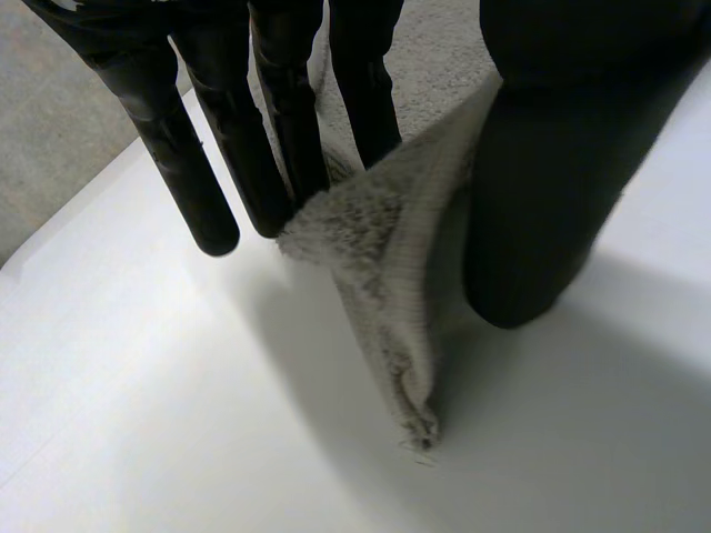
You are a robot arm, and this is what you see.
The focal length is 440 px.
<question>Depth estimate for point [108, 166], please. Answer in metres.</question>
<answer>0.623 m</answer>
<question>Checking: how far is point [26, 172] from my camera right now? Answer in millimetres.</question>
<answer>603 mm</answer>
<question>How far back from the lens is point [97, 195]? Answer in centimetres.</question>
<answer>56.4 cm</answer>
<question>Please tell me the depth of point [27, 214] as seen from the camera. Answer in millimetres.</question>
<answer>621 mm</answer>
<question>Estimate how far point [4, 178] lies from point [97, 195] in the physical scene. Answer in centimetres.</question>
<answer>15.1 cm</answer>
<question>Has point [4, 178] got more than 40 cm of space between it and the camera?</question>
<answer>Yes</answer>
